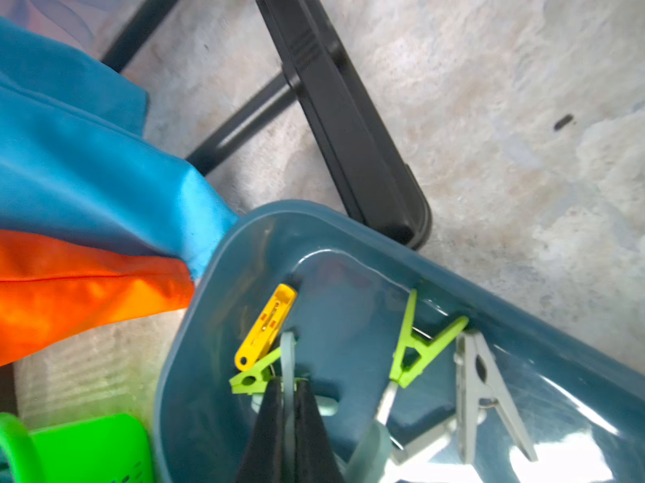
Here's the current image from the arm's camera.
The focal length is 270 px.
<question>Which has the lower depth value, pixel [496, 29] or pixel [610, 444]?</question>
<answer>pixel [610, 444]</answer>
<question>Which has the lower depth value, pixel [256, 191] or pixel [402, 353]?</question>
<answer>pixel [402, 353]</answer>
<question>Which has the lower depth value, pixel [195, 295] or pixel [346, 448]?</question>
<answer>pixel [195, 295]</answer>
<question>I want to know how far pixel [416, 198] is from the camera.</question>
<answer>141 mm</answer>
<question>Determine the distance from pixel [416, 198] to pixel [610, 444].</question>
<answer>128 mm</answer>
